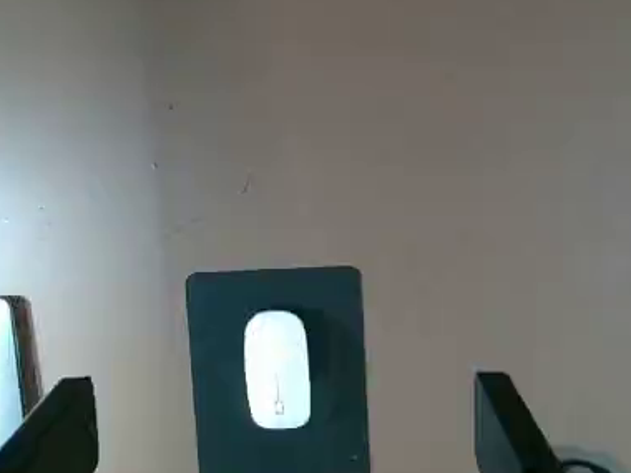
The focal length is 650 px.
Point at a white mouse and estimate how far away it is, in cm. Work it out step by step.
Location: (274, 347)
Edges: (273, 310), (280, 428)
Apparent size = sqrt((280 - 273)^2 + (428 - 310)^2) = 118 px
Real size ≈ 10.9 cm
Distance from the camera = focal length * real size / apparent size = 650 * 10.9 / 118 = 60.0 cm
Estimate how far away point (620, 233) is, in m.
0.584
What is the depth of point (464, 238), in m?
0.588
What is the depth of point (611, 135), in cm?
57.7
